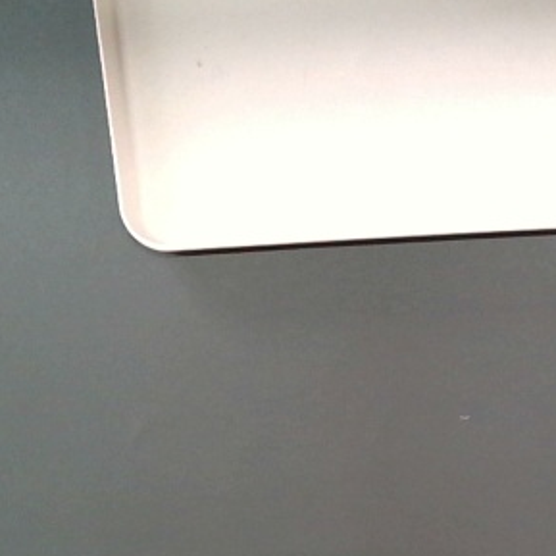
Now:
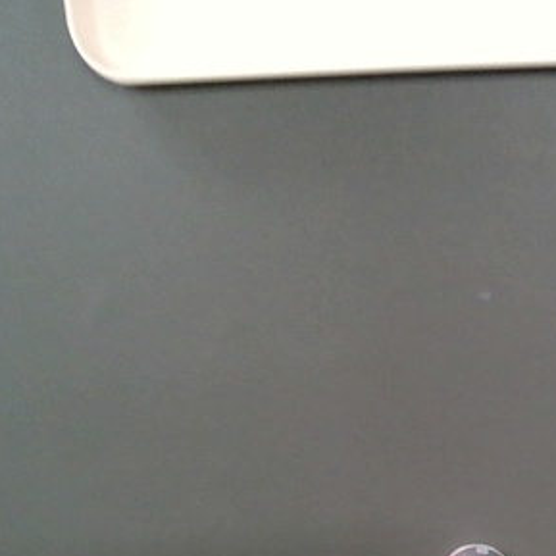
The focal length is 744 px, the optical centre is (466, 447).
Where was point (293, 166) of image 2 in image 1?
[302, 314]
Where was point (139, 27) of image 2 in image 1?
[176, 207]
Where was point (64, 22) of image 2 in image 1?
[116, 205]
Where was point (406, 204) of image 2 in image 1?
[397, 344]
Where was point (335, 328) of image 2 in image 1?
[338, 446]
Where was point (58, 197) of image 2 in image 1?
[107, 342]
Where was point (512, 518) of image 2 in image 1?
out of view
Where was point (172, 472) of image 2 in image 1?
out of view
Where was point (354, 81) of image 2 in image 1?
[353, 246]
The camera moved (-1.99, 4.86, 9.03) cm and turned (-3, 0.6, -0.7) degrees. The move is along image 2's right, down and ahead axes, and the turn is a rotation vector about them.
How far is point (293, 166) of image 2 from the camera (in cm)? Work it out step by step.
In image 1: (302, 314)
Lens distortion: small
Corrected for the turn = (302, 314) rotated by (3, -0.6, 0.7) degrees = (294, 271)
Parallax in y = 271 - 166 = 105 px
Pixels from centre = 271 - 447 = -176 px
Depth = (focal length * move down - pixels from centre * move ahead) / parallax = (744 * 4.86 - (-176) * 9.03) / 105 = (3615.84 - (-1589.28)) / 105 = 5205.12 / 105 = 49.6 cm
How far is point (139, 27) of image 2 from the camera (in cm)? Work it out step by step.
In image 1: (176, 207)
Lens distortion: too large to triangulate
Depth: about 46.7 cm
